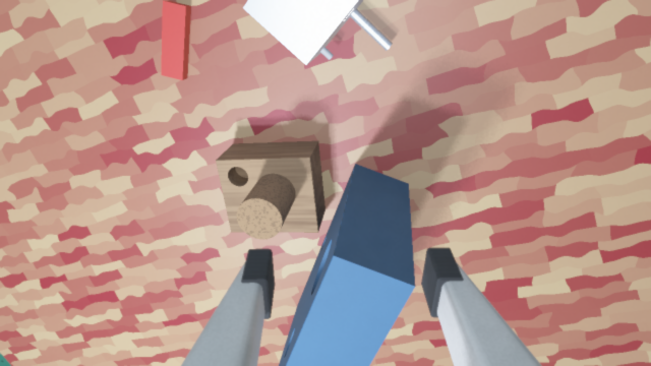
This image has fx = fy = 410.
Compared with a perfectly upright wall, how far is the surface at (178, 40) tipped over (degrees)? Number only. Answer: 89
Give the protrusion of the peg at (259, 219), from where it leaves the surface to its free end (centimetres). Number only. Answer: 5.3
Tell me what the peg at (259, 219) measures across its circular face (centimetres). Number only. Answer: 4.1
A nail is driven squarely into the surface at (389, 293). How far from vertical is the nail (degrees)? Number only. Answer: 0
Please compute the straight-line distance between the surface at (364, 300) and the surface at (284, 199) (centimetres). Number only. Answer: 12.0
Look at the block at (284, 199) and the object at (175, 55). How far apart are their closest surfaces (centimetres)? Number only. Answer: 8.0
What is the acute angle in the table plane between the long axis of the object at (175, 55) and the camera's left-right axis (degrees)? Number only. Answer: 78
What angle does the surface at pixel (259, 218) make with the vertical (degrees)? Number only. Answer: 90
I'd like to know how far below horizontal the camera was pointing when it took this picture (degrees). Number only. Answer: 63
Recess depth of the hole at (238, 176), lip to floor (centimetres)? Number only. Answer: 2.1
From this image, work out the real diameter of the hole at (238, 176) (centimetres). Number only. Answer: 2.1
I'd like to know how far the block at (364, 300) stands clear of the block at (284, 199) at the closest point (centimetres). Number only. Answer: 1.1
